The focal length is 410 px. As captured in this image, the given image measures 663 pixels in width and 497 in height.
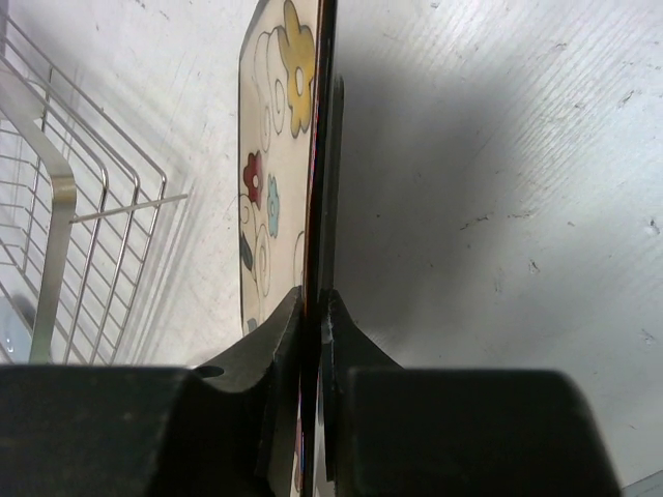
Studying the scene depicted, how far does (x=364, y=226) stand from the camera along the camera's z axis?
0.833 ft

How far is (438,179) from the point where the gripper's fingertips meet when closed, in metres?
0.113

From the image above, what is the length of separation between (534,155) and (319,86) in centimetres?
12.6

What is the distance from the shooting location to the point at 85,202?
0.445m

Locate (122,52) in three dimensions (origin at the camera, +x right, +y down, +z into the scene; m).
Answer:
(-0.188, -0.182, 0.361)

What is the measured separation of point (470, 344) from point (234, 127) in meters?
0.221

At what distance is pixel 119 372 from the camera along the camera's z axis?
3.4 centimetres

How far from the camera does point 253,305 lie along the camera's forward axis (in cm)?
27.9

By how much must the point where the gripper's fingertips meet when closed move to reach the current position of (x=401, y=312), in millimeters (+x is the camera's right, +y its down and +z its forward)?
(49, 19, 100)

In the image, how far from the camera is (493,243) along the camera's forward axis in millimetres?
212

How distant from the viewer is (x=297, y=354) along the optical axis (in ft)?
0.384

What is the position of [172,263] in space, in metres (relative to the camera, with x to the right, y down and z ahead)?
(-0.147, 0.008, 0.375)

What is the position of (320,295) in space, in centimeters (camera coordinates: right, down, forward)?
(-0.4, 1.4, 13.4)

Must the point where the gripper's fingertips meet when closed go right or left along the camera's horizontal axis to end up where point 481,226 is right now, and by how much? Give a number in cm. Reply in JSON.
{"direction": "right", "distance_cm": 8.5}

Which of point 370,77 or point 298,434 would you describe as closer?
point 298,434

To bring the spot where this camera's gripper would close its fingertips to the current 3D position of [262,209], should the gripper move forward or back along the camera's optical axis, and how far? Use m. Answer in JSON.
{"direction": "forward", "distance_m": 0.084}

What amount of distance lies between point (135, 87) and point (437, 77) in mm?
280

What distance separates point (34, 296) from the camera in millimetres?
570

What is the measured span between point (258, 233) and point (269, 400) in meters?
0.183

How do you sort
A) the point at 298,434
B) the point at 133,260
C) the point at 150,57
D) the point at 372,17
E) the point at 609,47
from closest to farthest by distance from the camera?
the point at 298,434 → the point at 609,47 → the point at 372,17 → the point at 150,57 → the point at 133,260

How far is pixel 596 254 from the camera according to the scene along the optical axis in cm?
18.7

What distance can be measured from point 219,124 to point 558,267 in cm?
25.0

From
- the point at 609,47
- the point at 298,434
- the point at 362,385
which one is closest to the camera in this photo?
the point at 362,385

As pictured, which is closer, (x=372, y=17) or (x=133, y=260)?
(x=372, y=17)

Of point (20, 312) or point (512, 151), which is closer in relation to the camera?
point (512, 151)

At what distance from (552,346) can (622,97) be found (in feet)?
0.390

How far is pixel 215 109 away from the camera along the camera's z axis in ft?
1.011
